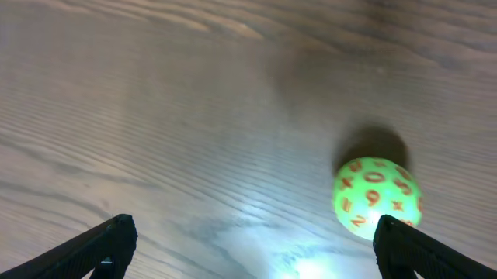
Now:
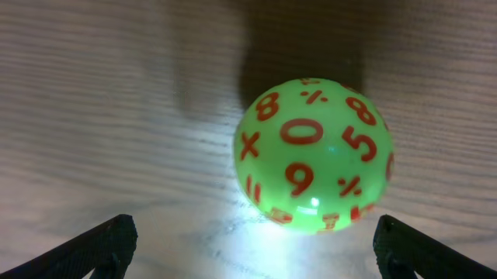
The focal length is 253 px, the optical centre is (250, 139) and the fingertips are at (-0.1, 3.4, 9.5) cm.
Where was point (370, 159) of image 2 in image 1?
[408, 194]
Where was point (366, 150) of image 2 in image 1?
[406, 189]
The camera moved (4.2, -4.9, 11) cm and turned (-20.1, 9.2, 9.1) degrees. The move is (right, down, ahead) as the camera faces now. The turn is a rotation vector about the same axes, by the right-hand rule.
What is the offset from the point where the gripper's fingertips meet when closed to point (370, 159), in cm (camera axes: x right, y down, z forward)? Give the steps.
Same point in image 1: (408, 194)
Lens distortion: small
Without the rotation = (408, 194) rotated by (20.1, -9.2, -9.1) degrees = (356, 83)
Parallax in y = 83 - 159 = -76 px
Pixels from centre = 83 - 139 = -56 px
Depth = (focal length * move down - pixels from centre * move ahead) / parallax = (253 * (-4.9) - (-56) * 11) / (-76) = (-1239.7 - (-616)) / (-76) = -623.7 / (-76) = 8.2 cm
Right of the camera = (x - centre x) * depth / focal length = (370 - 250) * 8.2 / 253 = 3.9 cm
Down from the camera = (y - centre y) * depth / focal length = (159 - 139) * 8.2 / 253 = 0.6 cm
Offset = (right, down, depth) - fingertips = (3.9, 0.6, 8.2) - (-0.1, 3.4, 9.5) = (4.0, -2.8, -1.3) cm
Would the fingertips close on that exact spot? no
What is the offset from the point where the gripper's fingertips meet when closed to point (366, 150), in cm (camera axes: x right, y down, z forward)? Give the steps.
Same point in image 1: (406, 189)
Lens distortion: small
Without the rotation = (406, 189) rotated by (20.1, -9.2, -9.1) degrees = (354, 79)
Parallax in y = 79 - 150 = -71 px
Pixels from centre = 79 - 139 = -60 px
Depth = (focal length * move down - pixels from centre * move ahead) / parallax = (253 * (-4.9) - (-60) * 11) / (-71) = (-1239.7 - (-660)) / (-71) = -579.7 / (-71) = 8.2 cm
Right of the camera = (x - centre x) * depth / focal length = (366 - 250) * 8.2 / 253 = 3.8 cm
Down from the camera = (y - centre y) * depth / focal length = (150 - 139) * 8.2 / 253 = 0.4 cm
Offset = (right, down, depth) - fingertips = (3.8, 0.4, 8.2) - (-0.1, 3.4, 9.5) = (3.9, -3.0, -1.3) cm
Would the fingertips close on that exact spot? no
